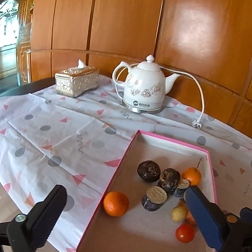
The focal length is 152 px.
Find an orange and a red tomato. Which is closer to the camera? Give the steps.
Orange: at (116, 203), depth ≈ 19.4 cm
Red tomato: at (185, 233), depth ≈ 17.3 cm
Comparison: 17.3 < 19.4
Closer: red tomato
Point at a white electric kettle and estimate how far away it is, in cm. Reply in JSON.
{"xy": [144, 89], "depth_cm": 45.5}
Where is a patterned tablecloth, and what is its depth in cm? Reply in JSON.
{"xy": [47, 128], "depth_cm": 37.2}
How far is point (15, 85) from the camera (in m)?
2.262
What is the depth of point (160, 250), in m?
0.171
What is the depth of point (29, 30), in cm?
135.8
